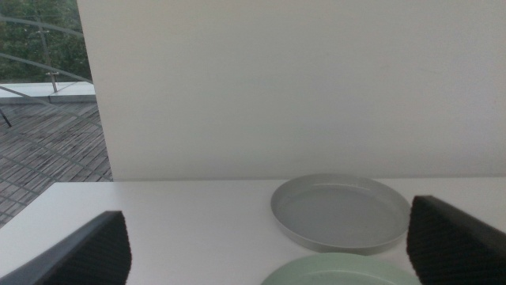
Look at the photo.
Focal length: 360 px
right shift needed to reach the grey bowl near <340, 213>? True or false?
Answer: true
